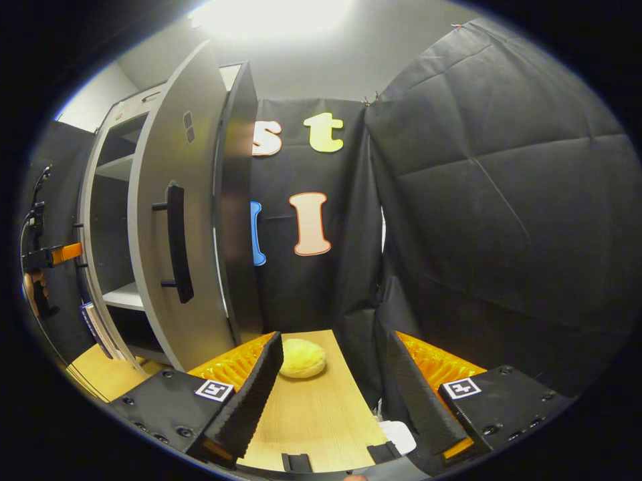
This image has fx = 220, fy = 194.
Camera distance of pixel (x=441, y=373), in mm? 74 mm
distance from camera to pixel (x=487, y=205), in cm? 35.2 cm
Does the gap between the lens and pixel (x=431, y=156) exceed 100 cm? no
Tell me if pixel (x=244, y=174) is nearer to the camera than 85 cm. yes
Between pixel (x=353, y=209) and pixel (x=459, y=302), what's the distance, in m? 0.649 m
